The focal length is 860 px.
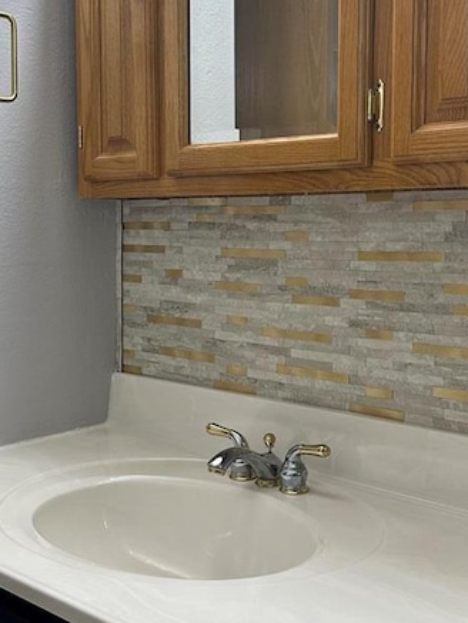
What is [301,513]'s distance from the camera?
1.24 metres

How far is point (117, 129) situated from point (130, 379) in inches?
19.8

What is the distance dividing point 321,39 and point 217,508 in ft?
2.42

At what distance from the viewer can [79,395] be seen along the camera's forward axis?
171cm

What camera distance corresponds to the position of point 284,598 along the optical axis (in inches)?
38.1

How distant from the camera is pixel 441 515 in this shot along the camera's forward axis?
1227 mm

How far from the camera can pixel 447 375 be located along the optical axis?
1267 mm

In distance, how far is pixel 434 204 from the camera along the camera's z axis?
1.26 m

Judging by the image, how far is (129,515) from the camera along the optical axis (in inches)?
56.3

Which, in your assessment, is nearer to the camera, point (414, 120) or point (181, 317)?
point (414, 120)

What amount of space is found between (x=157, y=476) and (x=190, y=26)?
75cm

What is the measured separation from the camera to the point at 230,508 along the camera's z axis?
1361 millimetres

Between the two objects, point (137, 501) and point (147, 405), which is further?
point (147, 405)

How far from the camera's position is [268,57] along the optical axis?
131 cm

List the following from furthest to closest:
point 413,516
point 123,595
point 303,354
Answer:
1. point 303,354
2. point 413,516
3. point 123,595

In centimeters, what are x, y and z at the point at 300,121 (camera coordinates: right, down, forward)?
(10, -28, 126)

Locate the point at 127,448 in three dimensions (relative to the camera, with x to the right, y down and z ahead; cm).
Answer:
(-19, 25, 160)

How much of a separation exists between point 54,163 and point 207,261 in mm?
349

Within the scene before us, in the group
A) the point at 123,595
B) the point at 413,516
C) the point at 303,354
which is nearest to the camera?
the point at 123,595

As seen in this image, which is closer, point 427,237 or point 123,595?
point 123,595

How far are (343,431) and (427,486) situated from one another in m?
0.16

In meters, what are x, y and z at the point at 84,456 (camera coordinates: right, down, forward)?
(-0.26, 0.25, 1.53)

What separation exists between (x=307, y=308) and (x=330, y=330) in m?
0.06
